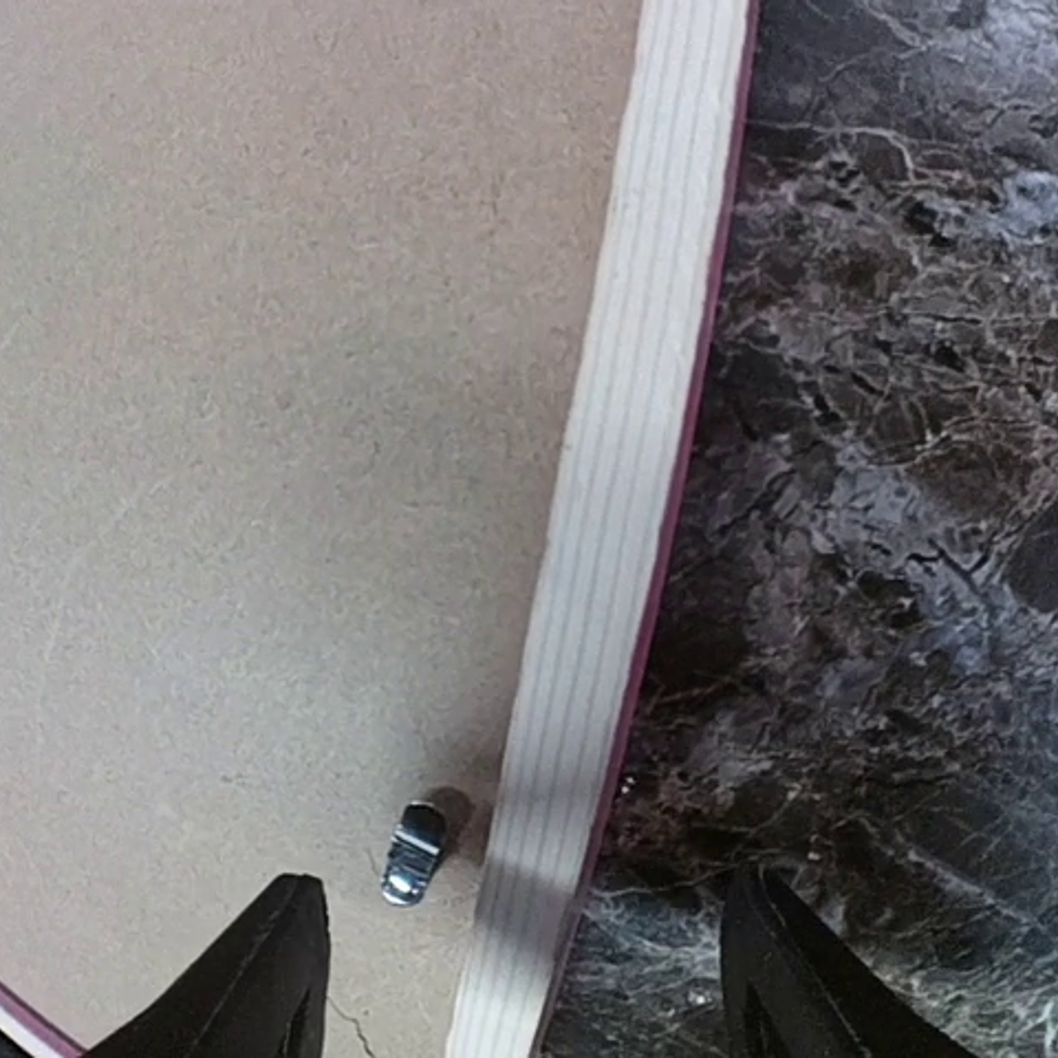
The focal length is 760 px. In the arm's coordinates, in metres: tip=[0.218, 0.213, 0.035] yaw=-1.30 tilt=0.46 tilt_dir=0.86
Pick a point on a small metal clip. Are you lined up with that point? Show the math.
Small metal clip: pixel (415, 851)
Going straight down, the gripper lands at: (550, 866)
Offset right in the image ≈ -0.022 m
Offset up in the image ≈ 0.000 m
Image right, in the arm's axes = (cos(yaw), sin(yaw)) = (cos(-1.30), sin(-1.30)) = (0.267, -0.964)
Image up, in the arm's axes = (-sin(yaw), cos(yaw)) = (0.964, 0.267)
Move = offset right × image right + offset up × image up = -0.022 × (0.267, -0.964) + 0.000 × (0.964, 0.267) = (-0.006, 0.021) m
Target = tip + move = (0.218, 0.213) + (-0.006, 0.021) = (0.212, 0.234) m
Distance to move = √((-0.006)² + 0.021²) = 0.022 m
Lined up (within 0.02 m)? 0.022 ≥ 0.02, so no
